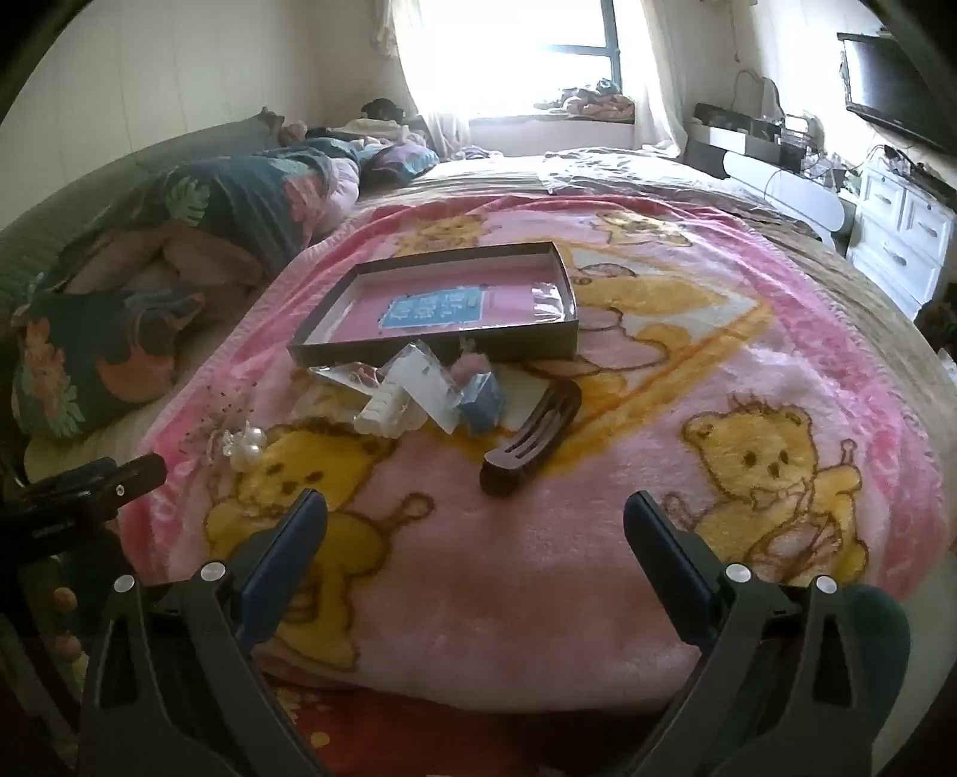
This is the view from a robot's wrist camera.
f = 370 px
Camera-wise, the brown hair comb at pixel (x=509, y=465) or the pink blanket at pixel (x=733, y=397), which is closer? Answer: I'd say the brown hair comb.
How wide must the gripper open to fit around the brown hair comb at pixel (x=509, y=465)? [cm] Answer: I'd estimate 3.0cm.
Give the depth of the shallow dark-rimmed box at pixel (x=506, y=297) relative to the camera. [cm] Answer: Somewhere near 43.8cm.
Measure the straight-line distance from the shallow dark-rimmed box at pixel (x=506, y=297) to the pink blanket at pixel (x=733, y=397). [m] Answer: Roughly 0.282m in a straight line.
